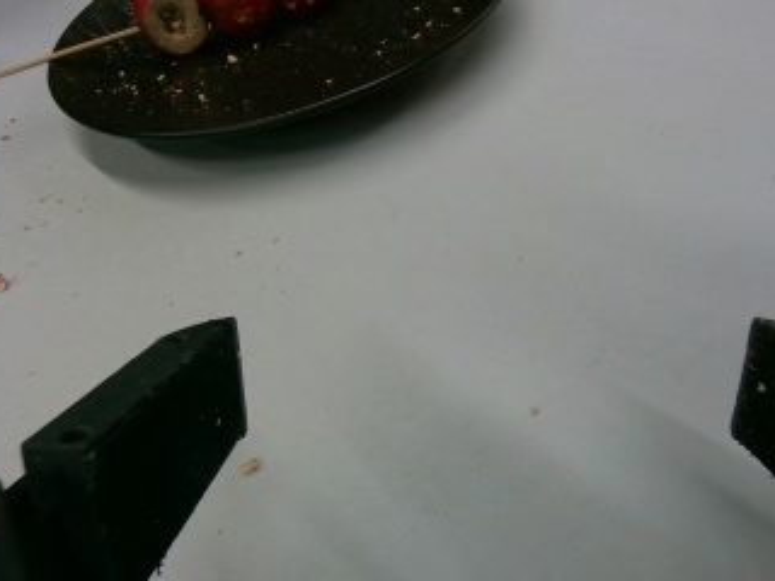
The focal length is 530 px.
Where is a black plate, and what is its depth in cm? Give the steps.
Location: (253, 83)
Endpoints: (62, 106), (463, 35)
Size in pixels = sqrt((463 - 62)^2 + (106 - 35)^2) = 407 px
Physical size: about 15.4 cm
Distance from the camera = focal length * physical size / size in pixels = 530 * 15.4 / 407 = 20.1 cm
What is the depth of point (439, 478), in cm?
11.8
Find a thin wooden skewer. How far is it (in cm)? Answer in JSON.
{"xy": [131, 30], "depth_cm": 23.6}
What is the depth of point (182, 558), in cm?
11.5
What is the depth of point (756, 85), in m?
0.18
